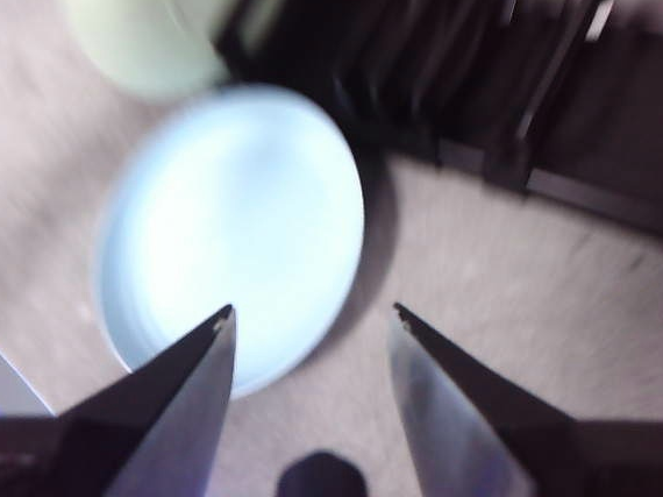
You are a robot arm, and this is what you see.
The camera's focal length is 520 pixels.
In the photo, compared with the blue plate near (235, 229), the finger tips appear lower.
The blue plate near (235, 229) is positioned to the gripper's left.
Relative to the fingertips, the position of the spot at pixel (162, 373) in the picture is lower.
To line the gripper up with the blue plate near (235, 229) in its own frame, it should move 2.1 in left and 2.6 in down.
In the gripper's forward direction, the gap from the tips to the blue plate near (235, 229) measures 8.4 in.
